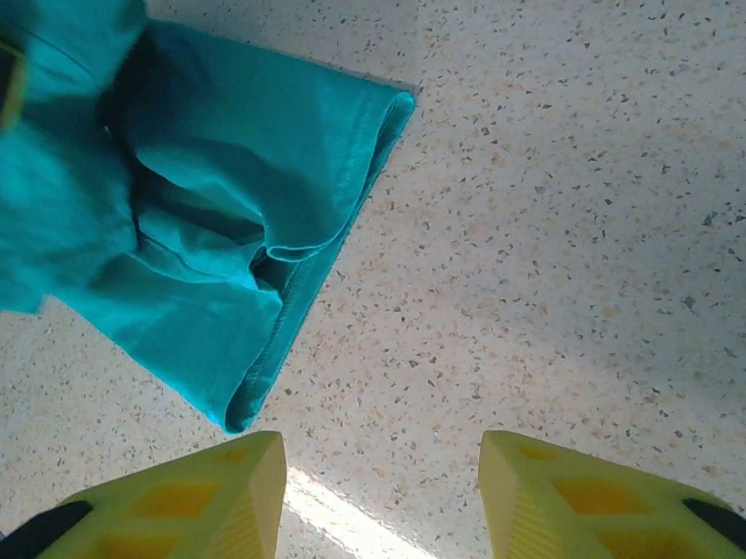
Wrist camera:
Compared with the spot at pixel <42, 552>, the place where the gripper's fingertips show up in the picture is higher.
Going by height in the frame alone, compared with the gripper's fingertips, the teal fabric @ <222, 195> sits higher.
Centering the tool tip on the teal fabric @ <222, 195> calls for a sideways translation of 3in left.
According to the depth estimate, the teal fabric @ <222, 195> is 10in from the camera.
